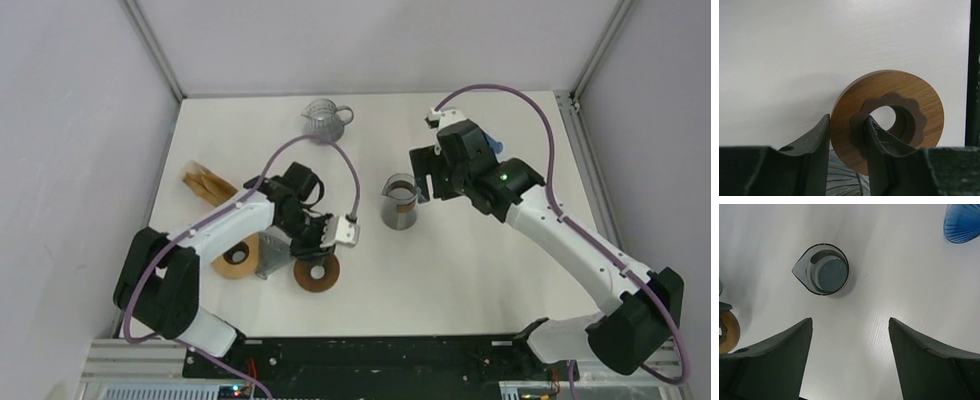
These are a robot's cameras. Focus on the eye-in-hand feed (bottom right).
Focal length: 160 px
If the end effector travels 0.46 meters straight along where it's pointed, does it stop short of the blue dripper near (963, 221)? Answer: no
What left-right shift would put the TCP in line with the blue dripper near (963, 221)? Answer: right 22.8 centimeters
